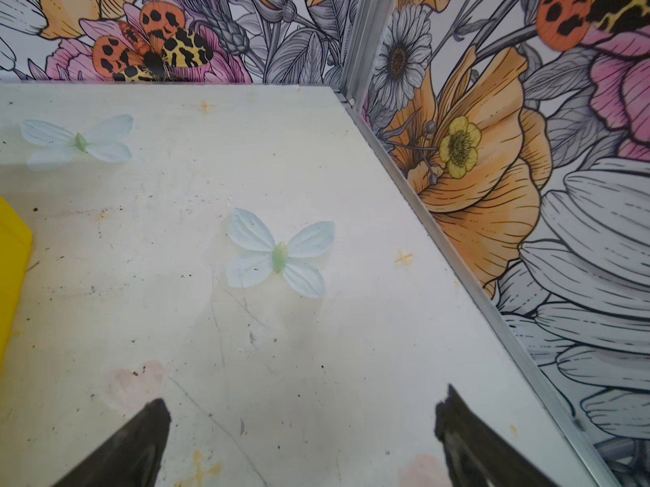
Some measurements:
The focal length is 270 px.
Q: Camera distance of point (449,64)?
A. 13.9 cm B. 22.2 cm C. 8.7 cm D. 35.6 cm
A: D
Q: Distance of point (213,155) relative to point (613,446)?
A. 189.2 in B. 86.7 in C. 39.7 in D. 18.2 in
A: D
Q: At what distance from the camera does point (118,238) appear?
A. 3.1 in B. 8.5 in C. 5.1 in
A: B
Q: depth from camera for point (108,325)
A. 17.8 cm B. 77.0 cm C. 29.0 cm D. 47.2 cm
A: A
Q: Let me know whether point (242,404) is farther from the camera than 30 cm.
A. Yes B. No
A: B
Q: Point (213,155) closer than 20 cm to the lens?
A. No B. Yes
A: A
